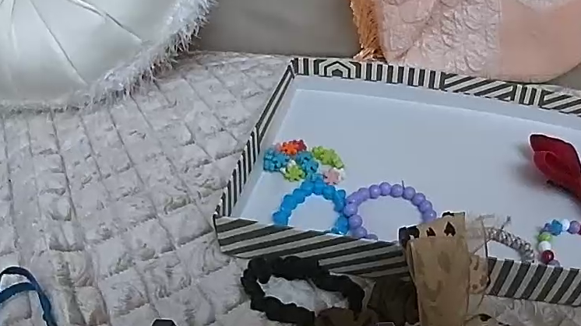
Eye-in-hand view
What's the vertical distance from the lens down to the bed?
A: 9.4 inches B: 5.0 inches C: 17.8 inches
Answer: A
